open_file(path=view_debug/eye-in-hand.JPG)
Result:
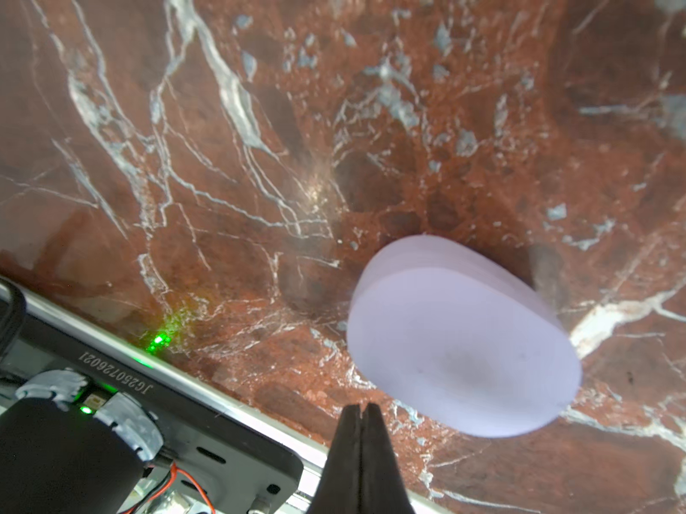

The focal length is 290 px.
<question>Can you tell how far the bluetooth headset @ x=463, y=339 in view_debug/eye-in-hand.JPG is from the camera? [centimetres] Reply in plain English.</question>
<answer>The bluetooth headset @ x=463, y=339 in view_debug/eye-in-hand.JPG lies at roughly 6.5 cm from the camera.</answer>
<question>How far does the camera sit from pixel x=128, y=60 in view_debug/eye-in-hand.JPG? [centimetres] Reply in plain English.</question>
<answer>Pixel x=128, y=60 in view_debug/eye-in-hand.JPG lies at roughly 8.0 cm from the camera.</answer>
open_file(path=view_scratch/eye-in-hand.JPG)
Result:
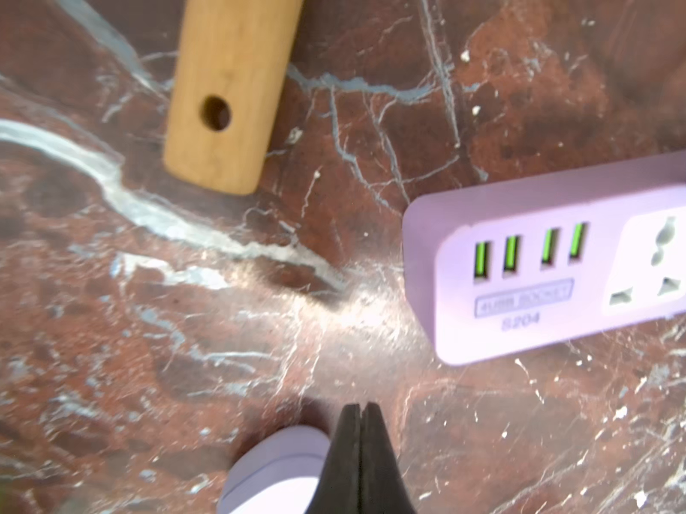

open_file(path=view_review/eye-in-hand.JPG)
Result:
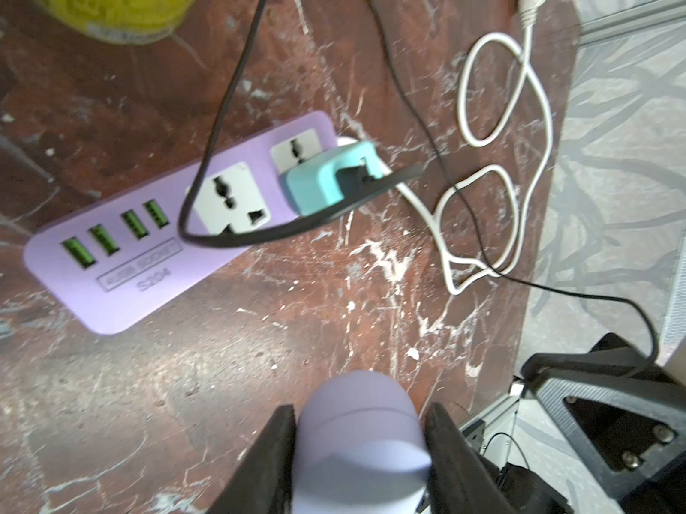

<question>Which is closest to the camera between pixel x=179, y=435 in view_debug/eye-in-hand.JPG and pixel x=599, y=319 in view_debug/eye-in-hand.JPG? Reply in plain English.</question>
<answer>Of pixel x=599, y=319 in view_debug/eye-in-hand.JPG and pixel x=179, y=435 in view_debug/eye-in-hand.JPG, the one nearer the lens is pixel x=599, y=319 in view_debug/eye-in-hand.JPG.</answer>
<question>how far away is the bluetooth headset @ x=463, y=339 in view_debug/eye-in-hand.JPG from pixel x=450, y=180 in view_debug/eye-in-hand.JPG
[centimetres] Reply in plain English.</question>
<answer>Measured in 3D, the distance from pixel x=450, y=180 in view_debug/eye-in-hand.JPG to the bluetooth headset @ x=463, y=339 in view_debug/eye-in-hand.JPG is 3.8 cm.</answer>
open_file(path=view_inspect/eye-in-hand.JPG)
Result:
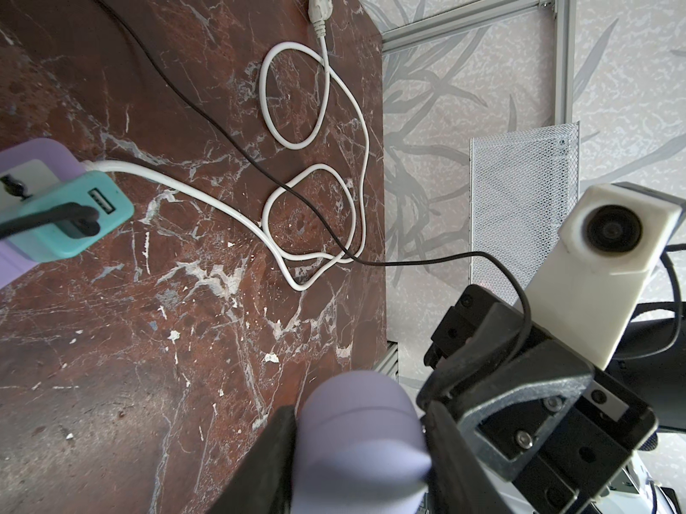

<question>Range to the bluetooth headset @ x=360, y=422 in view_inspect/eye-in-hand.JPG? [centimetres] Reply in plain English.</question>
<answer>From where the picture was taken, the bluetooth headset @ x=360, y=422 in view_inspect/eye-in-hand.JPG is about 7.5 cm away.</answer>
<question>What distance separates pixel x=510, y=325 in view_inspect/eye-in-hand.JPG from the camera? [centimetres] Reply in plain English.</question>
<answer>From the lens, pixel x=510, y=325 in view_inspect/eye-in-hand.JPG is about 13.5 cm away.</answer>
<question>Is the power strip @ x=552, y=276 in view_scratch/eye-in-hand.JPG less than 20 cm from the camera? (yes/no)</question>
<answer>Yes.</answer>
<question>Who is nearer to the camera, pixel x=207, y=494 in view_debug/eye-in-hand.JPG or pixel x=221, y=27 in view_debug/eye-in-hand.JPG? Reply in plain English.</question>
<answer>For pixel x=207, y=494 in view_debug/eye-in-hand.JPG versus pixel x=221, y=27 in view_debug/eye-in-hand.JPG, closer to the camera is pixel x=221, y=27 in view_debug/eye-in-hand.JPG.</answer>
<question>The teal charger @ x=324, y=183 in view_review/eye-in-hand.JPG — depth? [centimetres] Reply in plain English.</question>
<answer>From where the picture was taken, the teal charger @ x=324, y=183 in view_review/eye-in-hand.JPG is about 14.0 cm away.</answer>
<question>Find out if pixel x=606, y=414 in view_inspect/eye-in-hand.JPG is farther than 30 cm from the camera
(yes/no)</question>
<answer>No.</answer>
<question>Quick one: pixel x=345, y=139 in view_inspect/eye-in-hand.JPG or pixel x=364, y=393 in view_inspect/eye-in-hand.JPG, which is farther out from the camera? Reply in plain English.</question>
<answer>Between pixel x=364, y=393 in view_inspect/eye-in-hand.JPG and pixel x=345, y=139 in view_inspect/eye-in-hand.JPG, the greater distance from the camera belongs to pixel x=345, y=139 in view_inspect/eye-in-hand.JPG.</answer>
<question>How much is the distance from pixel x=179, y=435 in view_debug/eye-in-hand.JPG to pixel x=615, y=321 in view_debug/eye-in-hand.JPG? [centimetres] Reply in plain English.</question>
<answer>Pixel x=179, y=435 in view_debug/eye-in-hand.JPG and pixel x=615, y=321 in view_debug/eye-in-hand.JPG sit about 18.1 cm from each other.</answer>
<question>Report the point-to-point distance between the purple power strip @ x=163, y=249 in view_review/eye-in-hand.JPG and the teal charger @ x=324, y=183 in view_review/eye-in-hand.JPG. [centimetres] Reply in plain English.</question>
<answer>From the purple power strip @ x=163, y=249 in view_review/eye-in-hand.JPG to the teal charger @ x=324, y=183 in view_review/eye-in-hand.JPG it is 8.2 cm.</answer>
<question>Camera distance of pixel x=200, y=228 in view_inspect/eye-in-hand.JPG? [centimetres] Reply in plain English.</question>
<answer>Pixel x=200, y=228 in view_inspect/eye-in-hand.JPG sits 28.1 cm from the camera.</answer>
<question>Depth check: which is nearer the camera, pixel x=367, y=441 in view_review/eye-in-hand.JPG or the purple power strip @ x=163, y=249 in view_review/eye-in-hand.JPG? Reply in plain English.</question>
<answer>For pixel x=367, y=441 in view_review/eye-in-hand.JPG versus the purple power strip @ x=163, y=249 in view_review/eye-in-hand.JPG, closer to the camera is pixel x=367, y=441 in view_review/eye-in-hand.JPG.</answer>
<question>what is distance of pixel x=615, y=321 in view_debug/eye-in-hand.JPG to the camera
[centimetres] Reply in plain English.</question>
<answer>From where the picture was taken, pixel x=615, y=321 in view_debug/eye-in-hand.JPG is about 8.2 cm away.</answer>
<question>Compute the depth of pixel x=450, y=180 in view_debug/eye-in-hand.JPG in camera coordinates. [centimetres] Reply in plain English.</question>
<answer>The photo places pixel x=450, y=180 in view_debug/eye-in-hand.JPG at a depth of 7.5 cm.</answer>
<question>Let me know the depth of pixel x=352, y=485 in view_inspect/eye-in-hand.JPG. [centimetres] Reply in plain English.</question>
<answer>From the lens, pixel x=352, y=485 in view_inspect/eye-in-hand.JPG is about 7.4 cm away.</answer>
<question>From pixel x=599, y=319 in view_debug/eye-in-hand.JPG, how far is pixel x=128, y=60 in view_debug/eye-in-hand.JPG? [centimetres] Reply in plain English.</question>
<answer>distance from pixel x=599, y=319 in view_debug/eye-in-hand.JPG to pixel x=128, y=60 in view_debug/eye-in-hand.JPG is roughly 15.1 cm</answer>
